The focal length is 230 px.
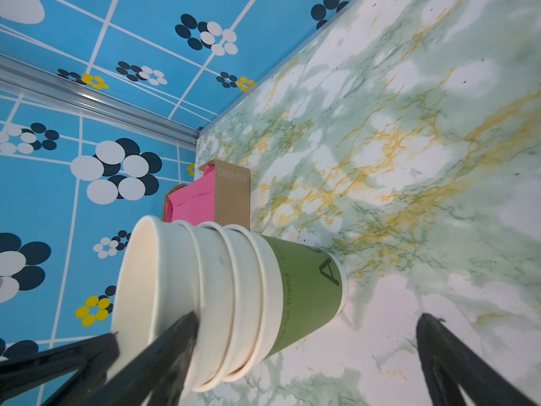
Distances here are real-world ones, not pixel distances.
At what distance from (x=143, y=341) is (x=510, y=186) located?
232 mm

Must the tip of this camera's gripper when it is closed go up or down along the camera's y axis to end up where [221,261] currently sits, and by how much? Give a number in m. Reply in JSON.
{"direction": "up", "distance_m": 0.022}

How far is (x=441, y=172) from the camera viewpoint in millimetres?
158

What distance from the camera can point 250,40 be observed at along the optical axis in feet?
1.193

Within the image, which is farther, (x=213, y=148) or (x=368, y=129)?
(x=213, y=148)

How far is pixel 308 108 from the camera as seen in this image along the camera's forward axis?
0.281 m

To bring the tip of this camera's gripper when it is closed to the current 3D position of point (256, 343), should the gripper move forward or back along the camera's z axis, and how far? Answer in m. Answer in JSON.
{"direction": "forward", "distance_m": 0.028}

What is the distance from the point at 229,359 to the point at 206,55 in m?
0.427

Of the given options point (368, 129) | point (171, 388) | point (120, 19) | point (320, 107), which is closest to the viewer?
point (171, 388)

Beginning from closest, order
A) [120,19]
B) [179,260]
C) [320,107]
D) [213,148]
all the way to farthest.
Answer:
[179,260] < [320,107] < [120,19] < [213,148]

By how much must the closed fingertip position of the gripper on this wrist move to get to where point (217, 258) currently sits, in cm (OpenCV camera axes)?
(-3.9, -2.3, 2.1)

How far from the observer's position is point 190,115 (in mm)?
554

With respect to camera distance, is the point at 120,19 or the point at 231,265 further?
the point at 120,19

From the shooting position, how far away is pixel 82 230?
478 millimetres

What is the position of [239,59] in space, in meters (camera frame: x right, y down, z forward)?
(-0.050, -0.233, 0.398)

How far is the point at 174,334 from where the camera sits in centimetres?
8.8

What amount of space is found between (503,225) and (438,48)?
0.469 ft

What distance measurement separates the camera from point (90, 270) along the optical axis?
477 millimetres

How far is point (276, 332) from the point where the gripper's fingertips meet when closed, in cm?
4.5

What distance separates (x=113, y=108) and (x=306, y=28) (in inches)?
16.95

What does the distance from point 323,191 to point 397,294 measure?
11.6 cm

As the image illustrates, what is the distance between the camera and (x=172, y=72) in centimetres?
44.1

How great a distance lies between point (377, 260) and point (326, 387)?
4.83 inches

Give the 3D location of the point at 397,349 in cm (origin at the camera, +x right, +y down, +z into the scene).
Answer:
(9.8, 10.6, 16.6)

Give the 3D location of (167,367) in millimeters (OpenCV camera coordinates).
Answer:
(-33, 50, 80)

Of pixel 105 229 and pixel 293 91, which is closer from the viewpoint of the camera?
pixel 293 91

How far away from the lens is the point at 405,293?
166 millimetres
